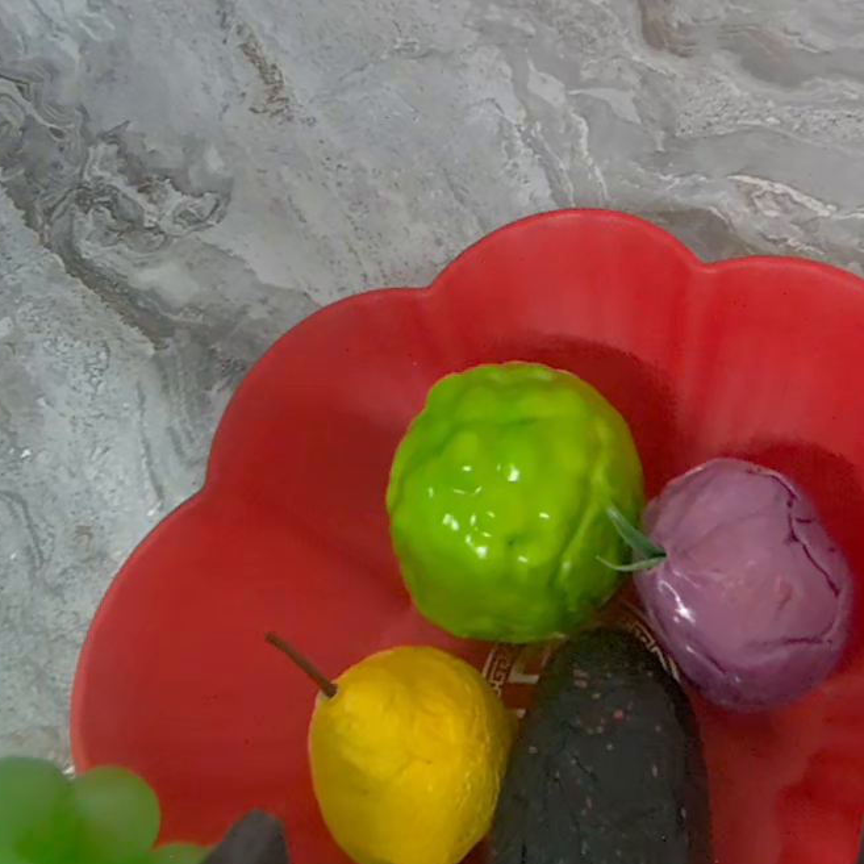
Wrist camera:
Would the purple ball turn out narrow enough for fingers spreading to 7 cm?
yep
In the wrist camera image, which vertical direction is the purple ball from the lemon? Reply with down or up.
up
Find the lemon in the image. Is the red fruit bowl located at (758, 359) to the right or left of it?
right
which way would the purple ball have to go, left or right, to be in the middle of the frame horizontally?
left
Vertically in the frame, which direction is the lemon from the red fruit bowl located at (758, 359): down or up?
down
